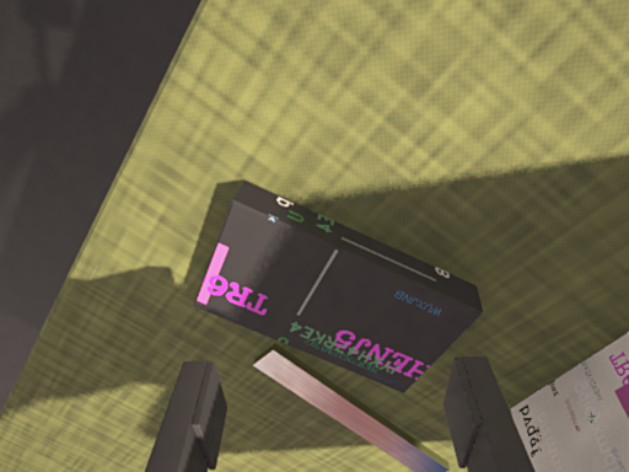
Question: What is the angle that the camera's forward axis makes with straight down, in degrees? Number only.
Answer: 35

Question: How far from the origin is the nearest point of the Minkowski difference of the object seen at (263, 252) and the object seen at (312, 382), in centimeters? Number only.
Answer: 1.8

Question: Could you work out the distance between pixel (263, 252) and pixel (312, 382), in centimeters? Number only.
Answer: 8.1

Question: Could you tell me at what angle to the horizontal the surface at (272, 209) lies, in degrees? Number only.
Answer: 89

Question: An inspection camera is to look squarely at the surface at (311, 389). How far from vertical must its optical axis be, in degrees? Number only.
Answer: 0

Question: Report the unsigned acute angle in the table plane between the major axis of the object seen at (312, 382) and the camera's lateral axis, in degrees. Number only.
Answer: 41

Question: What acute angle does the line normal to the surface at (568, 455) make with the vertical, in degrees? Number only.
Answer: 90

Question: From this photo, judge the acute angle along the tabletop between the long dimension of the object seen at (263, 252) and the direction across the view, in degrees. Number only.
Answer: 24

